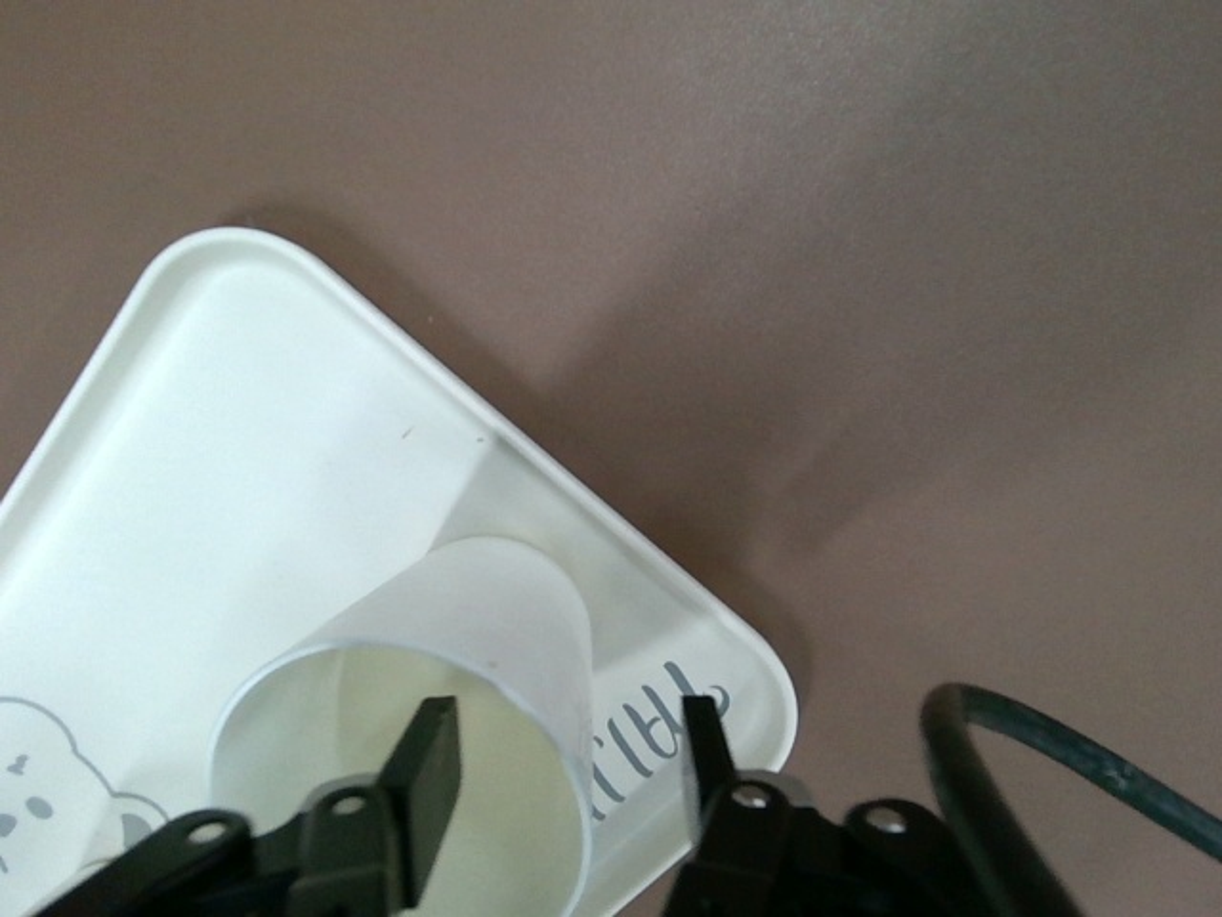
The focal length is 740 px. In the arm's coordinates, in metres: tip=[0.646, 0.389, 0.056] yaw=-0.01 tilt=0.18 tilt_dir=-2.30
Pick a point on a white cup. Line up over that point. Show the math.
White cup: pixel (482, 621)
Spot straight below the gripper: (579, 685)
Offset right in the picture ≈ -0.016 m
Offset up in the picture ≈ 0.027 m
Picture right, in the arm's axes = (cos(yaw), sin(yaw)) = (cos(-0.01), sin(-0.01)) = (1.000, -0.010)
Picture up, in the arm's axes = (-sin(yaw), cos(yaw)) = (0.010, 1.000)
Move = offset right * picture right + offset up * picture up = -0.016 * (1.000, -0.010) + 0.027 * (0.010, 1.000) = (-0.016, 0.027) m
Target = tip + move = (0.646, 0.389) + (-0.016, 0.027) = (0.630, 0.416) m
Distance to move = sqrt((-0.016)^2 + 0.027^2) = 0.031 m
Lined up already (within 0.02 m)? 0.031 >= 0.02, so no
